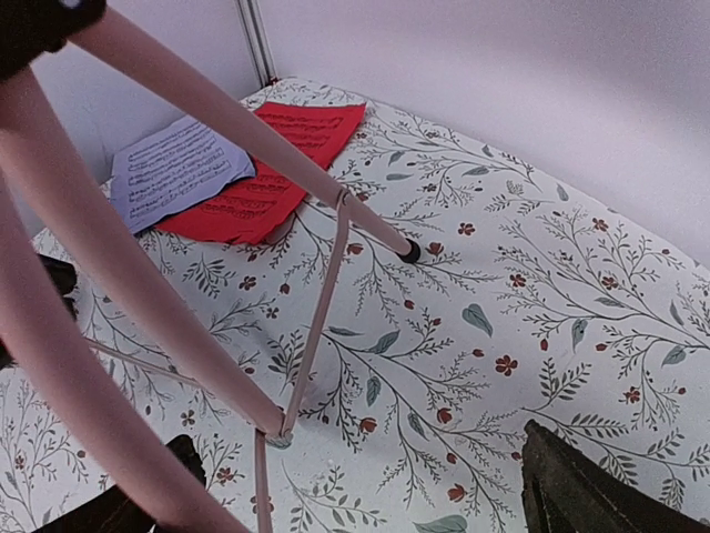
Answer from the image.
I need to know which is nearer the camera, the point at <338, 331> or the point at <473, 512>.
=> the point at <473, 512>
So how far away from us is the point at <331, 510> in this picture in m?
=> approx. 0.210 metres
Checking: how far is the point at <377, 479> from my camera right now in m?
=> approx. 0.221 metres
